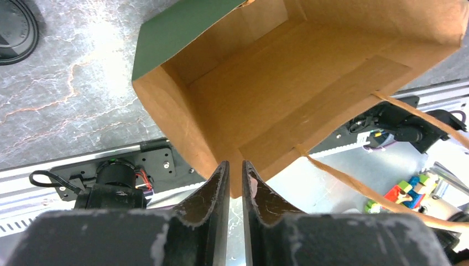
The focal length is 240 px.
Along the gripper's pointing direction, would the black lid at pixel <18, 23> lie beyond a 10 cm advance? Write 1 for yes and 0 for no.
1
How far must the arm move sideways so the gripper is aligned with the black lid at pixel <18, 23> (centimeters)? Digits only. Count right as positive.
-26.5
